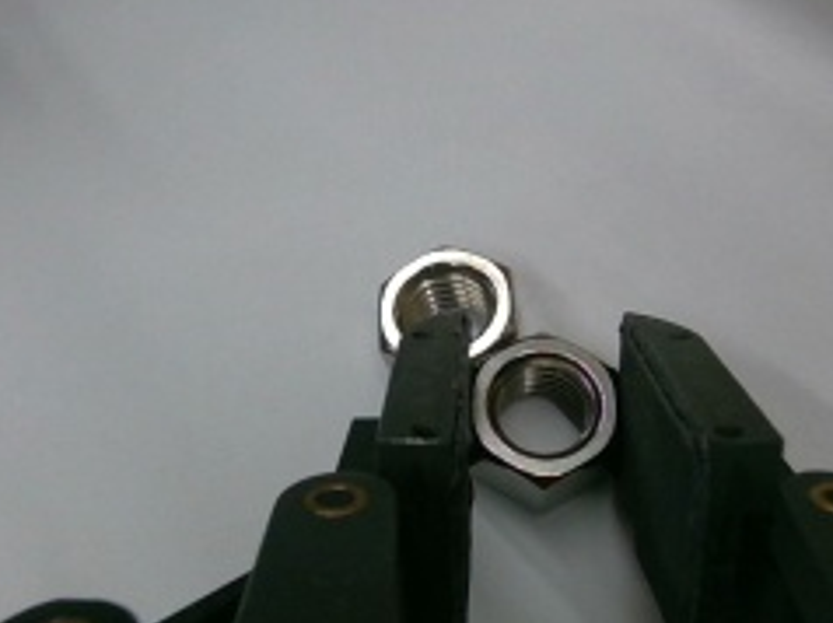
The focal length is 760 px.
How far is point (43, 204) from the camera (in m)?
0.153
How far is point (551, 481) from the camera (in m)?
0.087
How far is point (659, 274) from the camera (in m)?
0.124
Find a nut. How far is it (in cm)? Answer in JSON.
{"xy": [449, 281], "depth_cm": 10.5}
